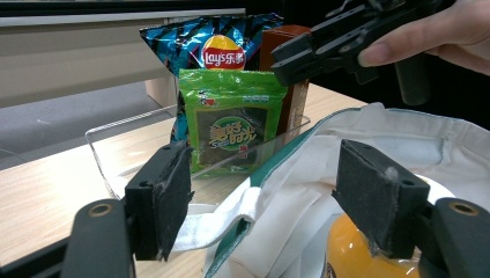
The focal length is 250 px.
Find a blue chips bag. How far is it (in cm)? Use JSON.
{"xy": [221, 48], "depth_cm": 30.1}
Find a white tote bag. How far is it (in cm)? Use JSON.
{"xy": [306, 167], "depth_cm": 27.9}
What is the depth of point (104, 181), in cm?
32.7
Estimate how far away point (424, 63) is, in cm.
22.5
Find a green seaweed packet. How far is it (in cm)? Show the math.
Pixel: (231, 129)
Edge pixels: (188, 121), (277, 121)
Size in pixels = 277 − 188 = 89 px
Actual size ≈ 10.1 cm
Distance from the camera = focal length × actual size ÷ size in pixels = 250 × 10.1 ÷ 89 = 28.4 cm
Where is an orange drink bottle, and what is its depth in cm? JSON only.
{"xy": [351, 256], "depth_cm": 12.5}
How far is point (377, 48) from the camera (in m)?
0.176
